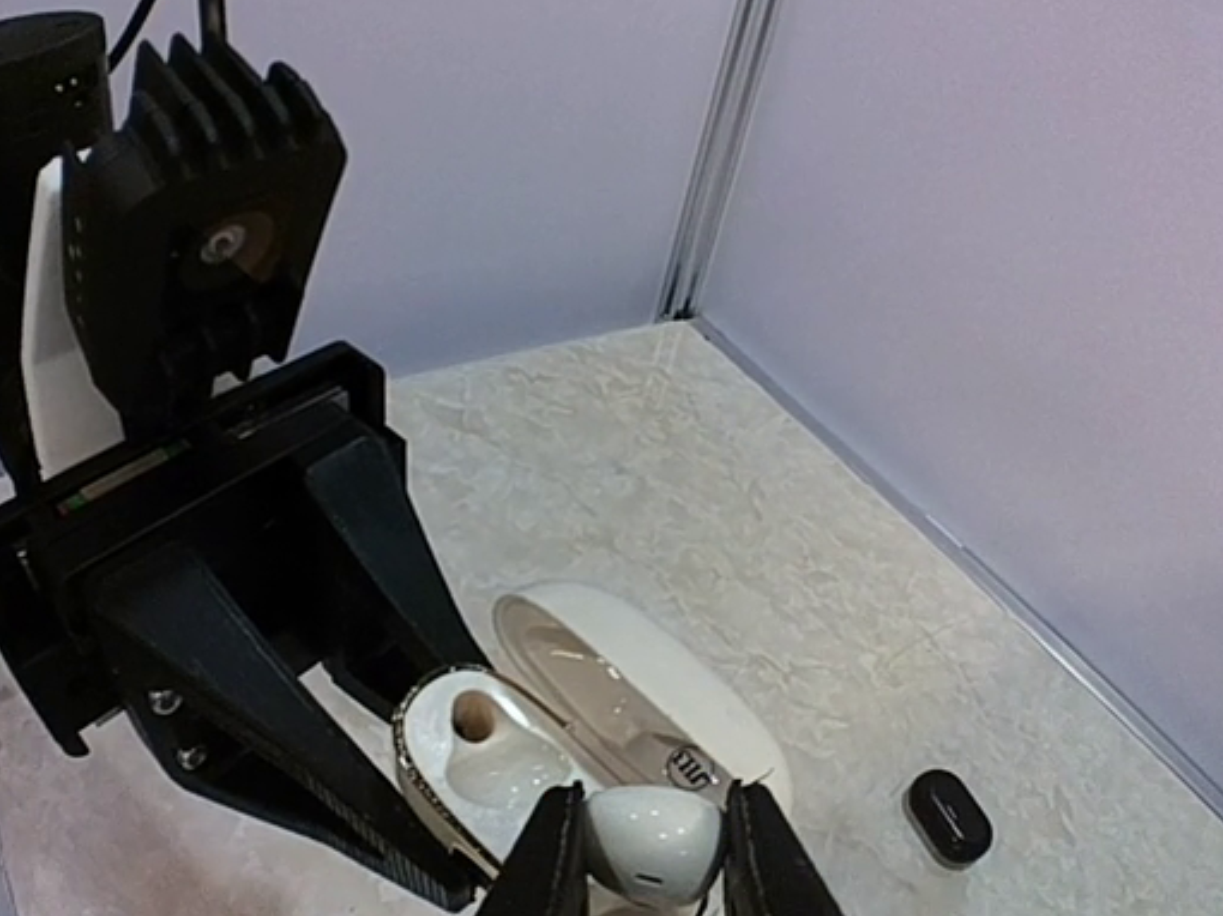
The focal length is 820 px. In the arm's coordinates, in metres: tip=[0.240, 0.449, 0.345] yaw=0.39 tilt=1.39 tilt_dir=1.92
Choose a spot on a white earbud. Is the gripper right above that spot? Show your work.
White earbud: at (653, 835)
Going straight down, the gripper lands at: (653, 820)
Offset right in the picture ~ -0.002 m
Offset up in the picture ~ -0.007 m
Picture right, in the arm's axes = (cos(yaw), sin(yaw)) = (cos(0.39), sin(0.39)) = (0.925, 0.380)
Picture up, in the arm's axes = (-sin(yaw), cos(yaw)) = (-0.380, 0.925)
Move = offset right * picture right + offset up * picture up = -0.002 * (0.925, 0.380) + (-0.007) * (-0.380, 0.925) = (0.001, -0.007) m
New position = tip + move = (0.240, 0.449) + (0.001, -0.007) = (0.241, 0.442) m
Distance to move = sqrt(0.001**2 + (-0.007)**2) = 0.007 m
Lined up (within 0.02 m)? 0.007 < 0.02, so yes
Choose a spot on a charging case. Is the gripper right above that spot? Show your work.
Charging case: at (600, 703)
Going straight down, the gripper lands at: (653, 820)
Offset right in the picture ~ -0.006 m
Offset up in the picture ~ 0.019 m
Picture right, in the arm's axes = (cos(yaw), sin(yaw)) = (cos(0.39), sin(0.39)) = (0.925, 0.380)
Picture up, in the arm's axes = (-sin(yaw), cos(yaw)) = (-0.380, 0.925)
Move = offset right * picture right + offset up * picture up = -0.006 * (0.925, 0.380) + 0.019 * (-0.380, 0.925) = (-0.013, 0.015) m
New position = tip + move = (0.240, 0.449) + (-0.013, 0.015) = (0.227, 0.464) m
Distance to move = sqrt((-0.013)**2 + 0.015**2) = 0.01985 m
Lined up (within 0.02 m)? 0.01985 < 0.02, so yes
